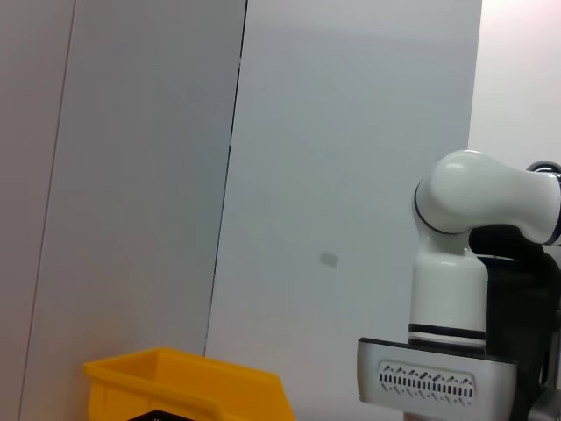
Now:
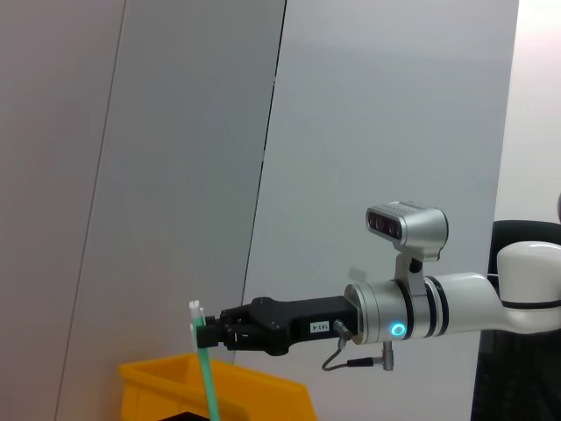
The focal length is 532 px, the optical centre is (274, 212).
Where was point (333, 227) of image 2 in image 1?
[304, 213]
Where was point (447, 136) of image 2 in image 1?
[416, 118]
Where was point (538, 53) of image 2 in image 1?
[502, 33]
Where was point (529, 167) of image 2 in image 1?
[495, 148]
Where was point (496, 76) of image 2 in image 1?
[464, 57]
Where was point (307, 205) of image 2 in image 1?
[276, 191]
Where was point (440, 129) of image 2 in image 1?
[409, 111]
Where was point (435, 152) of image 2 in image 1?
[404, 134]
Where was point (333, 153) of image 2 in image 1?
[302, 138]
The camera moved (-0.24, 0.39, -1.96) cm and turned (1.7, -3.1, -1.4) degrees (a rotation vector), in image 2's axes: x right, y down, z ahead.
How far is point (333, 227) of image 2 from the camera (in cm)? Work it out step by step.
Match in image 1: (304, 213)
Lens distortion: small
With the camera's turn undone = (304, 213) rotated by (-1.7, 3.1, 1.4) degrees = (333, 230)
Shift in y = 230 - 227 = 3 px, too small to triangulate
Depth by eye ≈ 92.4 cm
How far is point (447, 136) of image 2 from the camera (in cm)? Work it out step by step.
Match in image 1: (416, 118)
Lens distortion: small
With the camera's turn undone = (416, 118) rotated by (-1.7, 3.1, 1.4) degrees = (449, 137)
Shift in x = 449 - 447 = 2 px, too small to triangulate
Depth by eye ≈ 88.6 cm
